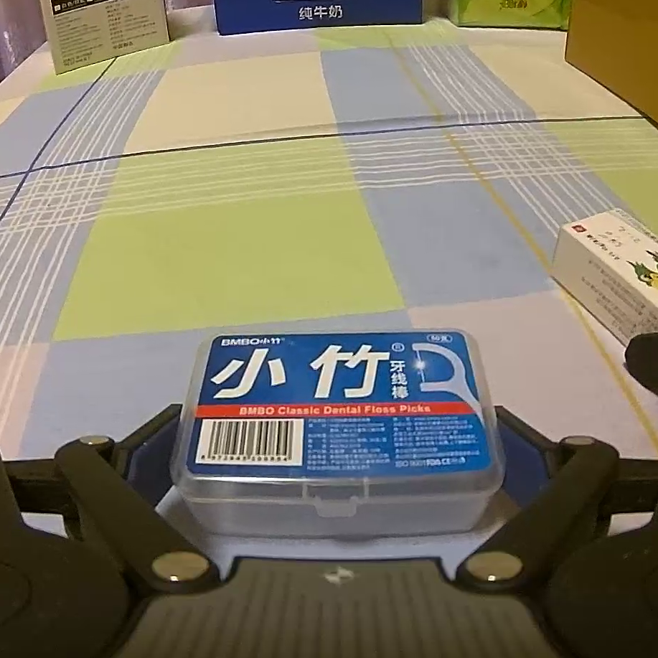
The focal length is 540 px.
Need to know how long the blue label at column 288, row 406 is before moving on.
1: 2.9 inches
2: 1.3 inches
3: 6.3 inches
1
